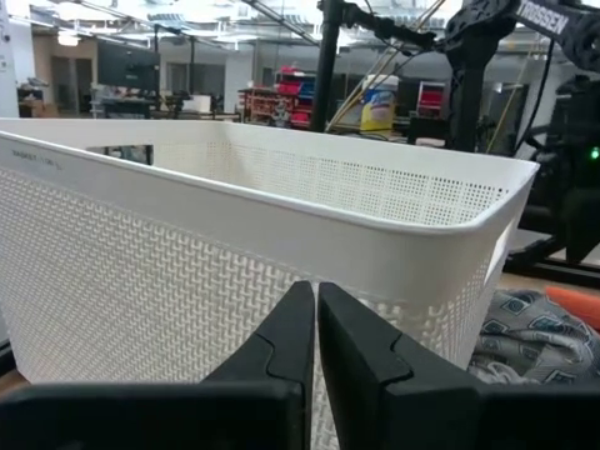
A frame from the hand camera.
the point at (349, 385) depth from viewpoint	3 inches
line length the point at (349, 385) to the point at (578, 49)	21 inches
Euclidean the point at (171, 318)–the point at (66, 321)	4 inches
